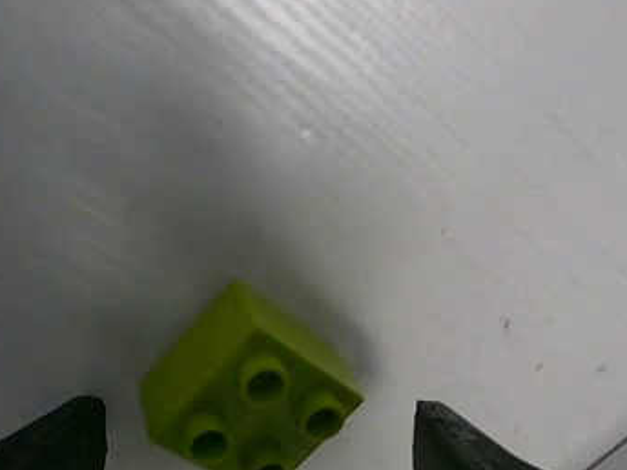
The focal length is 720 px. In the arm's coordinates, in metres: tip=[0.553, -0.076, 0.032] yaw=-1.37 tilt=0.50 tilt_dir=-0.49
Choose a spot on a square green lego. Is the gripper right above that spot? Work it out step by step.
Square green lego: pixel (248, 392)
Spot straight below the gripper: (255, 415)
Offset right in the picture ≈ -0.005 m
Offset up in the picture ≈ 0.014 m
Picture right, in the arm's axes = (cos(yaw), sin(yaw)) = (cos(-1.37), sin(-1.37)) = (0.199, -0.980)
Picture up, in the arm's axes = (-sin(yaw), cos(yaw)) = (0.980, 0.199)
Move = offset right * picture right + offset up * picture up = -0.005 * (0.199, -0.980) + 0.014 * (0.980, 0.199) = (0.013, 0.008) m
New position = tip + move = (0.553, -0.076) + (0.013, 0.008) = (0.566, -0.068) m
Distance to move = sqrt(0.013^2 + 0.008^2) = 0.015 m
Lined up (within 0.02 m)? 0.015 < 0.02, so yes
